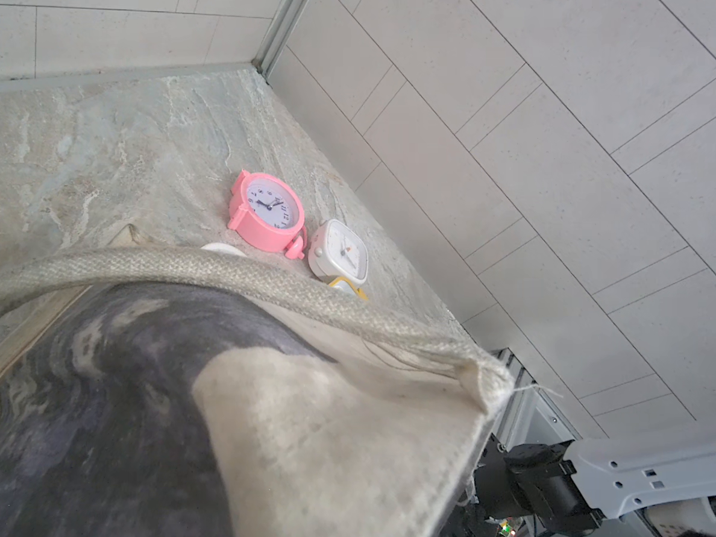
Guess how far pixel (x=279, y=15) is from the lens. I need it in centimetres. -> 75.2
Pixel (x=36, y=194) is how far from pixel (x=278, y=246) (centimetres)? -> 29.7
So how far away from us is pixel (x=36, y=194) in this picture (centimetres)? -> 37.6
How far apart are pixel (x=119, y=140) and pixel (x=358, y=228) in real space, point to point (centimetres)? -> 40.3
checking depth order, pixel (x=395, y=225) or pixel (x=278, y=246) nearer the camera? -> pixel (x=278, y=246)
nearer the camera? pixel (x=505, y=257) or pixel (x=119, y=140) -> pixel (x=119, y=140)
